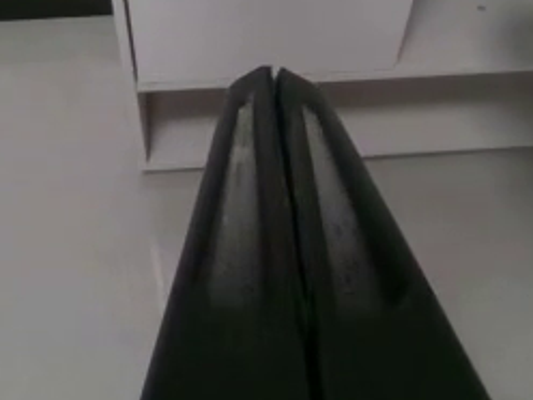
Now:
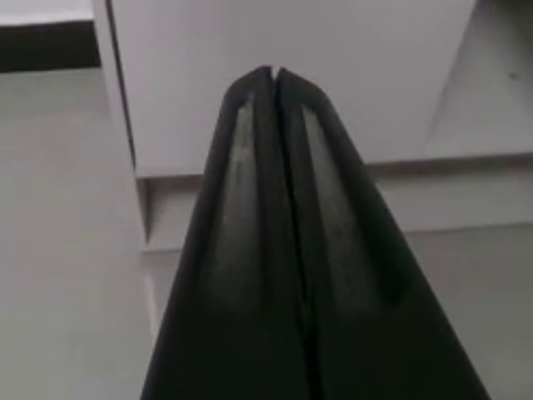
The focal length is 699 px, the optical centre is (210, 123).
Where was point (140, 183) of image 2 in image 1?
[142, 98]
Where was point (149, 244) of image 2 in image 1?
[150, 162]
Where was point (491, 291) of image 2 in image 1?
[461, 205]
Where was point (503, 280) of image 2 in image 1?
[473, 196]
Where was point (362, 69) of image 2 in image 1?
out of view
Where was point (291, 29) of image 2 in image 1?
out of view
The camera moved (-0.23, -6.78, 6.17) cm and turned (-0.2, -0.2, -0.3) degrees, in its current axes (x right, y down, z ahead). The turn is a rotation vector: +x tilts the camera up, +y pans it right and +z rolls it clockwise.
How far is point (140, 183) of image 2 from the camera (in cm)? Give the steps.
Match in image 1: (142, 98)
Lens distortion: small
Corrected for the turn = (142, 98) rotated by (0.2, 0.2, 0.3) degrees = (145, 95)
Parallax in y = 95 - 183 = -88 px
Pixels from centre = 95 - 123 = -28 px
Depth = (focal length · move down - pixels from centre · move ahead) / parallax = (699 · (-6.78) - (-28) · 6.17) / (-88) = (-4739.22 - (-172.76)) / (-88) = -4566.46 / (-88) = 51.9 cm
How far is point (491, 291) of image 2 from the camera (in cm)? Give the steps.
Match in image 1: (461, 205)
Lens distortion: small
Corrected for the turn = (461, 205) rotated by (0.2, 0.2, 0.3) degrees = (463, 204)
Parallax in y = 204 - 291 = -87 px
Pixels from centre = 204 - 123 = 81 px
Depth = (focal length · move down - pixels from centre · move ahead) / parallax = (699 · (-6.78) - 81 · 6.17) / (-87) = (-4739.22 - 499.77) / (-87) = -5238.99 / (-87) = 60.2 cm
